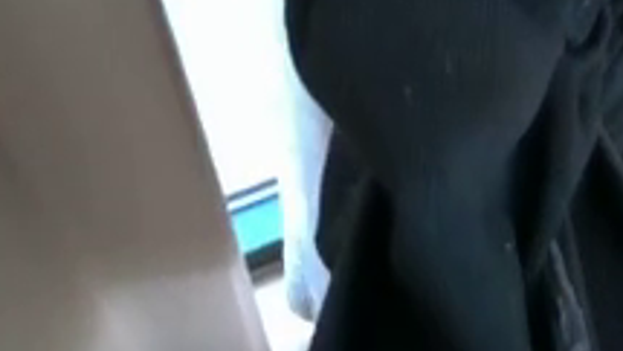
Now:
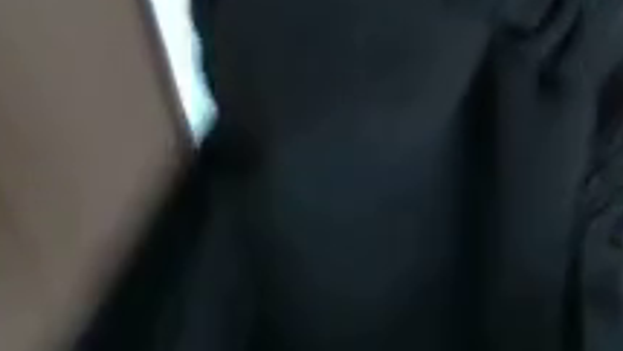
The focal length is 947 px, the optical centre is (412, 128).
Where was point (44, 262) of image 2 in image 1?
[66, 248]
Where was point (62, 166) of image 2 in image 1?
[79, 153]
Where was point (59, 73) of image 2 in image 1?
[74, 65]
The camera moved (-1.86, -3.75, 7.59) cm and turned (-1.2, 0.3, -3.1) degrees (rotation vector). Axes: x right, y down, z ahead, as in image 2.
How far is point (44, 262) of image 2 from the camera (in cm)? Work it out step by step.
In image 1: (66, 248)
Lens distortion: small
Corrected for the turn = (66, 248) rotated by (1.2, -0.3, 3.1) degrees = (56, 209)
Shift in y = 209 - 262 = -53 px
Pixels from centre = 209 - 128 = 81 px
Depth = (focal length · move down - pixels from centre · move ahead) / shift = (947 · (-3.75) - 81 · 7.59) / (-53) = (-3551.25 - 614.79) / (-53) = -4166.04 / (-53) = 78.6 cm
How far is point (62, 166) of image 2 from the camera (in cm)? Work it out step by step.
In image 1: (79, 153)
Lens distortion: small
Corrected for the turn = (79, 153) rotated by (1.2, -0.3, 3.1) degrees = (73, 115)
Shift in y = 115 - 166 = -51 px
Pixels from centre = 115 - 128 = -13 px
Depth = (focal length · move down - pixels from centre · move ahead) / shift = (947 · (-3.75) - (-13) · 7.59) / (-51) = (-3551.25 - (-98.67)) / (-51) = -3452.58 / (-51) = 67.7 cm
